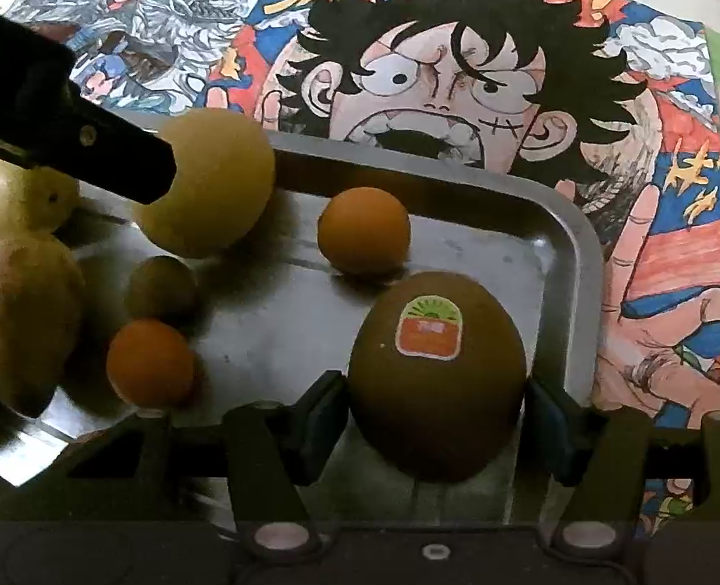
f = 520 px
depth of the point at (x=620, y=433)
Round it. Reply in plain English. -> Looking through the camera, the point at (x=620, y=433) is about 8 centimeters away.
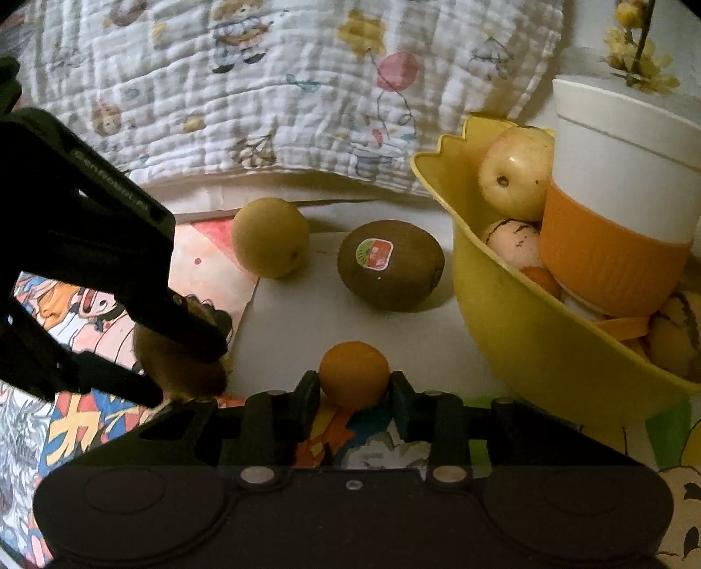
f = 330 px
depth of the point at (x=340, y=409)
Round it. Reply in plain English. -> Looking through the camera, the point at (x=340, y=409) is about 16 centimeters away.
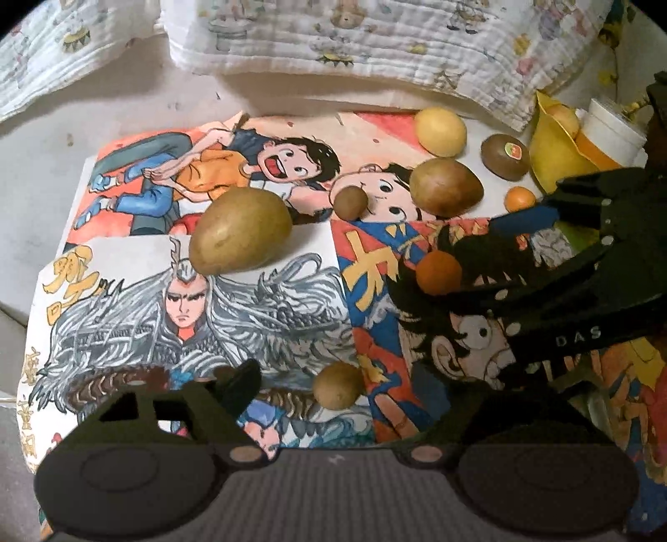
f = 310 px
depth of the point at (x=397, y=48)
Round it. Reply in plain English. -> Looking through the camera, the point at (x=397, y=48) is about 22 centimeters away.
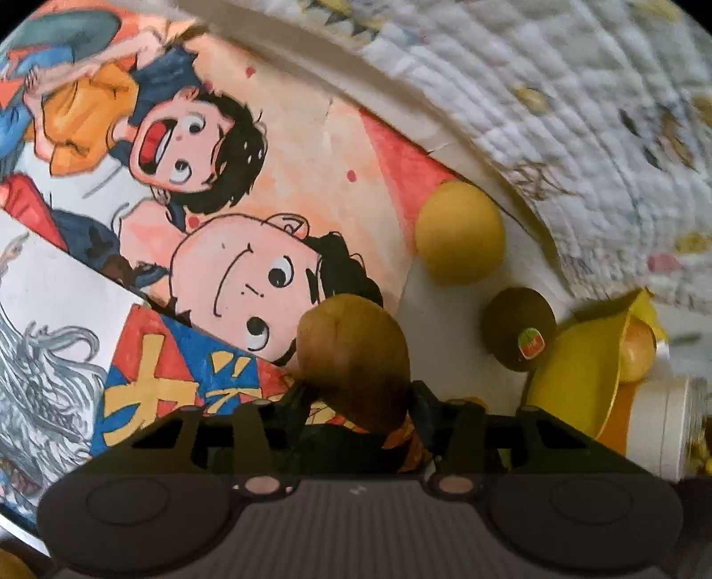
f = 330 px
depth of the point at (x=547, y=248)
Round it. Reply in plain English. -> Looking through the camera, the point at (x=547, y=248) is about 23 centimeters away.
